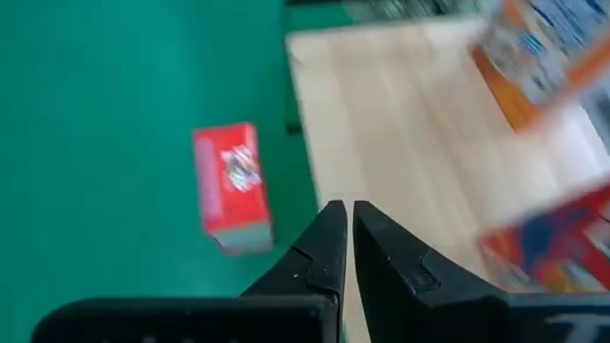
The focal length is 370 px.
closer one (the spot at (378, 192), the spot at (87, 271)):
the spot at (378, 192)
the spot at (342, 48) depth (from camera):
26.0 cm
Euclidean the spot at (326, 75)–the spot at (330, 156):
6.0 cm
the spot at (445, 197) depth value:
22.3 cm
measured depth of the spot at (330, 156):
23.0 cm
point-to-point distance the spot at (342, 48)–the spot at (48, 211):
31.0 cm
the spot at (326, 75) depth (from camera):
25.1 cm
distance between the spot at (87, 271) and the spot at (445, 197):
31.0 cm
